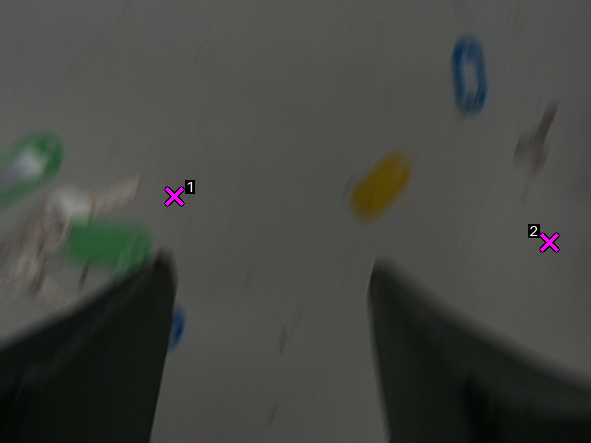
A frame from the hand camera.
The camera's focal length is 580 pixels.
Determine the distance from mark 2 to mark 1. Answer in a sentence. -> The Euclidean distance from mark 2 to mark 1 measures 260mm.
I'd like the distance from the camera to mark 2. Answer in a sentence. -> Mark 2 sits 406mm from the camera.
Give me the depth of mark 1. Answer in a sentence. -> From the lens, mark 1 is about 327mm away.
